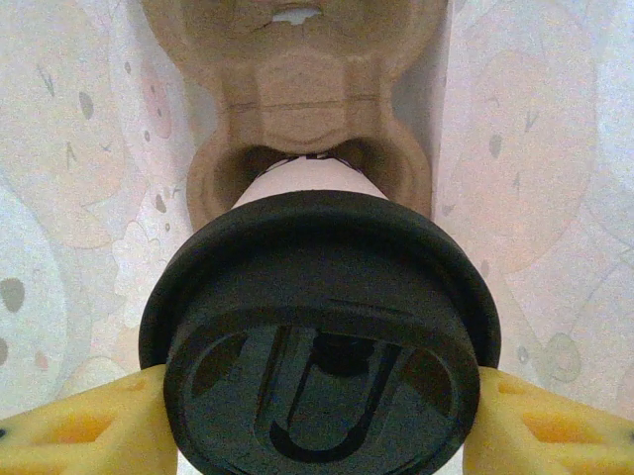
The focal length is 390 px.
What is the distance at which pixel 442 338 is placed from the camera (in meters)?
0.07

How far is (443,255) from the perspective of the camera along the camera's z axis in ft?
0.27

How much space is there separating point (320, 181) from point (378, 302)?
54 mm

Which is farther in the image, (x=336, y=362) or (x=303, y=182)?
(x=303, y=182)

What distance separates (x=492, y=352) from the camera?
93 mm

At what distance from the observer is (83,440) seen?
60 millimetres

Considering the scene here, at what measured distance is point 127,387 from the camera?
0.263ft

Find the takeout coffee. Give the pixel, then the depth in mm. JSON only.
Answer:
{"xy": [317, 328], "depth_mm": 67}

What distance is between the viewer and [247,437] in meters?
0.08

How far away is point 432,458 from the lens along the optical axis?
0.09 meters

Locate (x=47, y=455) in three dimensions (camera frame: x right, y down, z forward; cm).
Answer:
(-4.0, 3.2, 5.8)

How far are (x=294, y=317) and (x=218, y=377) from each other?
22mm

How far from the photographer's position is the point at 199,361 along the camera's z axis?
0.07m

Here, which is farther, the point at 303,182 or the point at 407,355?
the point at 303,182

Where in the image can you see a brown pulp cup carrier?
[298, 89]

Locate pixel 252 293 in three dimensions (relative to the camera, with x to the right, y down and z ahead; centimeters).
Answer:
(-1.2, 0.9, 7.0)

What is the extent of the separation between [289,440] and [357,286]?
0.04 m

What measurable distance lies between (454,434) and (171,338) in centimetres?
6.6
